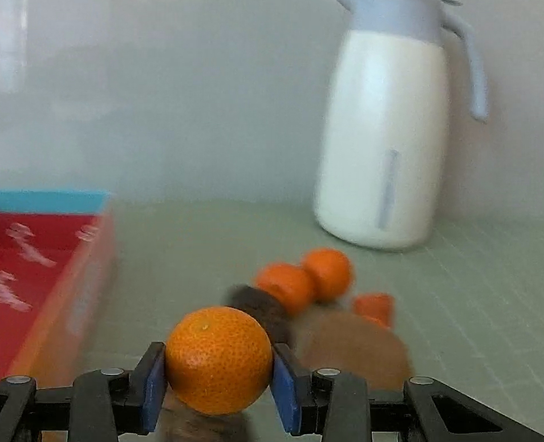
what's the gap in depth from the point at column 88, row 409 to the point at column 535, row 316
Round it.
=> 25 cm
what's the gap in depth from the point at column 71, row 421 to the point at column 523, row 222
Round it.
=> 49 cm
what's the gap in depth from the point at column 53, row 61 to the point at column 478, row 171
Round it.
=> 10 cm
